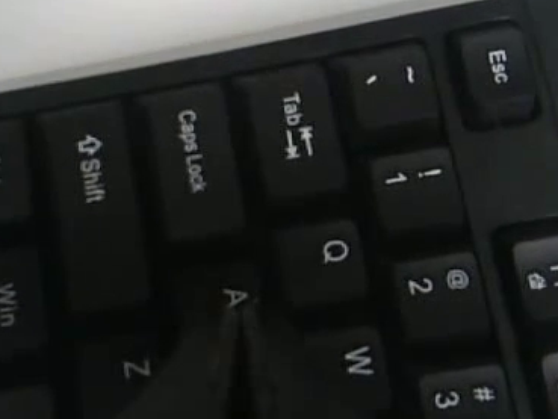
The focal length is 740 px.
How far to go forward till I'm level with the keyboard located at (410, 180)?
0.02m
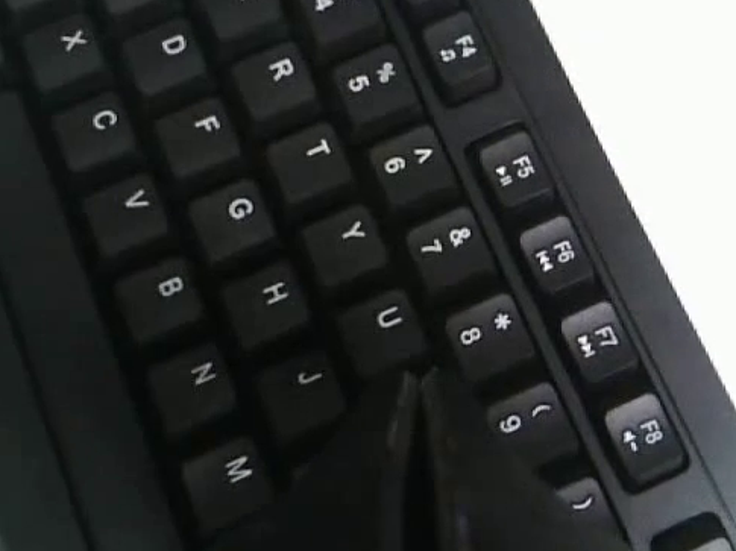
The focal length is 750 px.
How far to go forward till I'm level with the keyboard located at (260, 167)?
0.05m
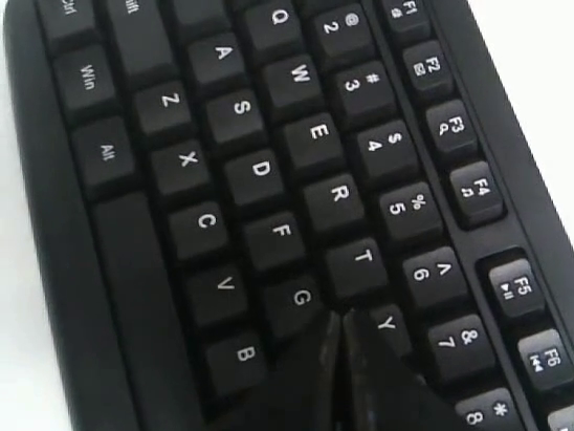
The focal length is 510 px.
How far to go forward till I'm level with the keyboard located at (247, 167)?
0.04m
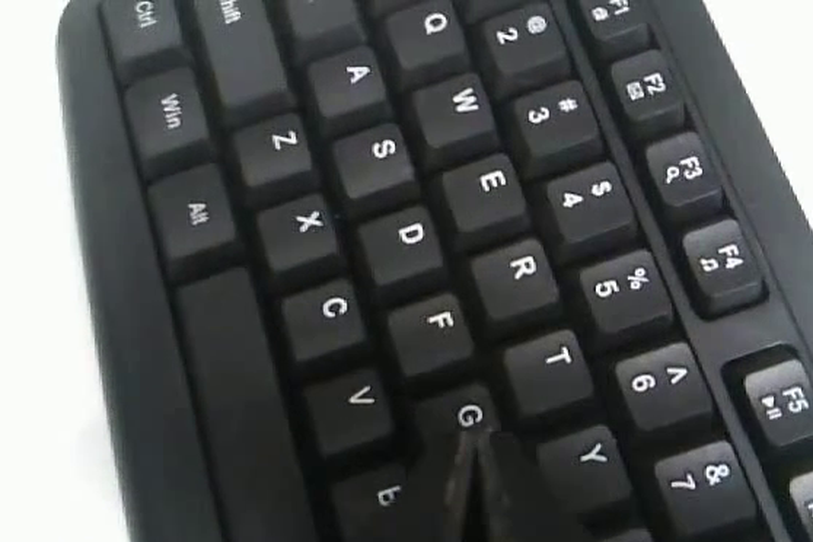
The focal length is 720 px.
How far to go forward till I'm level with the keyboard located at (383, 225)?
0.04m
